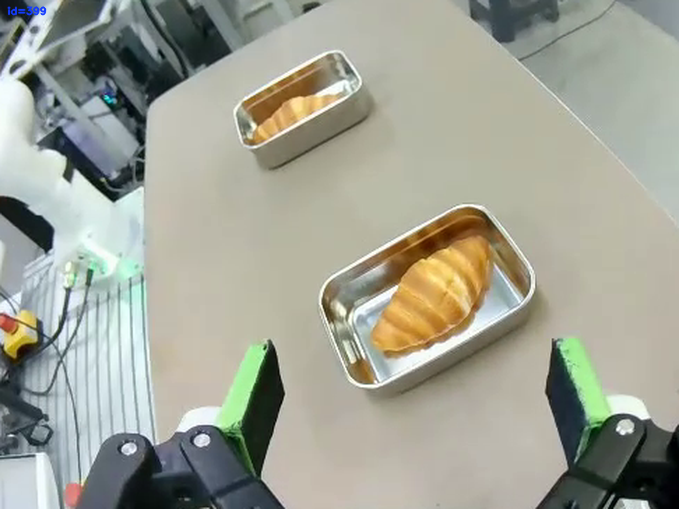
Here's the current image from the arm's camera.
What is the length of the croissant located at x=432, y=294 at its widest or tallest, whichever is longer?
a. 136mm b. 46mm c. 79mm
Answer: a.
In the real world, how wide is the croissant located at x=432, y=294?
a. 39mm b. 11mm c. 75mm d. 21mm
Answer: c.
